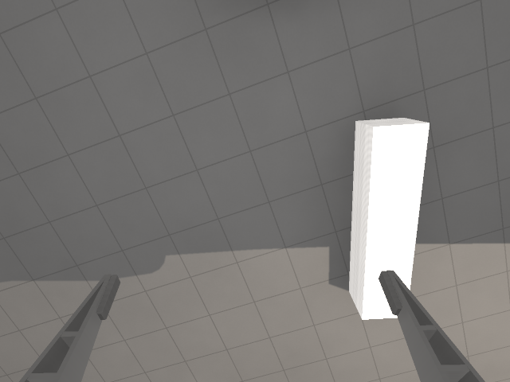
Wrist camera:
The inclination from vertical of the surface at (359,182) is 0 degrees.
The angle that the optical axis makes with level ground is 71 degrees.
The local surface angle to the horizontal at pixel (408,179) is 0 degrees.
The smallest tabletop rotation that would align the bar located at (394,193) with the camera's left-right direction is 86 degrees.
